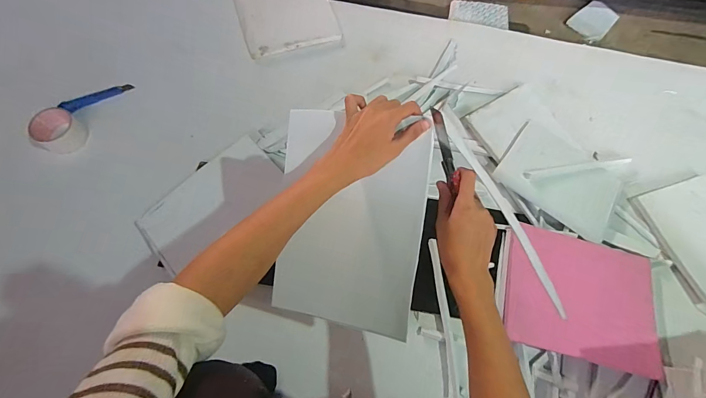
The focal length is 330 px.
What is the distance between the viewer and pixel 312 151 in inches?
17.21

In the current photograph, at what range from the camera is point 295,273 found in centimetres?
44.9

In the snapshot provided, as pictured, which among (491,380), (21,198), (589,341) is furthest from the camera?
(21,198)

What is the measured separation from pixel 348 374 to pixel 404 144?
42.9cm

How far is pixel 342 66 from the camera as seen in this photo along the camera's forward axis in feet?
2.750

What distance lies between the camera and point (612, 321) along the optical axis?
598mm

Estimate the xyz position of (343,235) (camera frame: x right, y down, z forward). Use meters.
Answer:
(-0.013, 0.047, 0.433)

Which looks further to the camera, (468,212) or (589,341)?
(589,341)

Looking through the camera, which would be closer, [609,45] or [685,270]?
[685,270]

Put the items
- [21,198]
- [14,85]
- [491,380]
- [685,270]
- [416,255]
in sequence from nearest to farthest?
[491,380] < [416,255] < [685,270] < [21,198] < [14,85]

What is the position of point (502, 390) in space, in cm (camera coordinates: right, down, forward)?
(14.8, 19.0, 33.3)

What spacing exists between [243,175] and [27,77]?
846 millimetres

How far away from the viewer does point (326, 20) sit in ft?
2.761

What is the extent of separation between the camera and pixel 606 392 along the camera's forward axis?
0.570 meters

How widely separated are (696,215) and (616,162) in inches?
7.55

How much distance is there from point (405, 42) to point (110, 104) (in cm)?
73.4

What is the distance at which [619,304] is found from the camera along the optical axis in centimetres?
60.8

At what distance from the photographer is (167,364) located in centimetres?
24.7

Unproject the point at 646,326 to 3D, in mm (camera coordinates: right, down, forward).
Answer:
(518, 224, 590)

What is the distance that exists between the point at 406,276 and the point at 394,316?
0.052 m

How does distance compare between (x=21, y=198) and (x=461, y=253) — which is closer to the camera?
(x=461, y=253)

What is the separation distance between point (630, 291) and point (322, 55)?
0.815m

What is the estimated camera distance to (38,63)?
99.0cm
